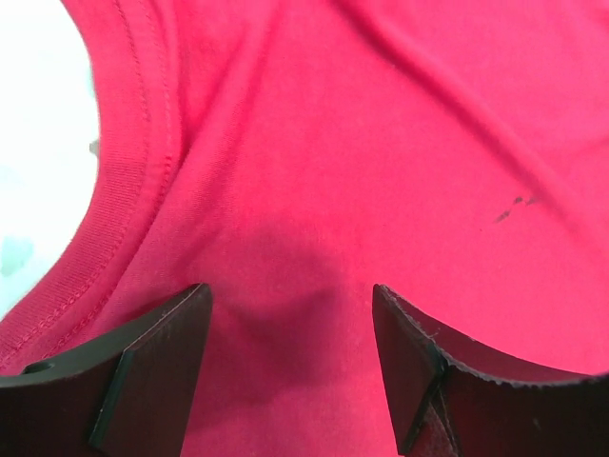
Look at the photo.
- I want the one farther from the camera, the spot at x=108, y=371 or the spot at x=240, y=216.
- the spot at x=240, y=216
- Give me the depth of the spot at x=505, y=313.
- approximately 20.5 centimetres
- Which is closer to the camera if you compare the spot at x=227, y=412 and the spot at x=393, y=132?
- the spot at x=227, y=412
- What's the distance from my viewpoint to the spot at x=344, y=380?
- approximately 16.7 centimetres
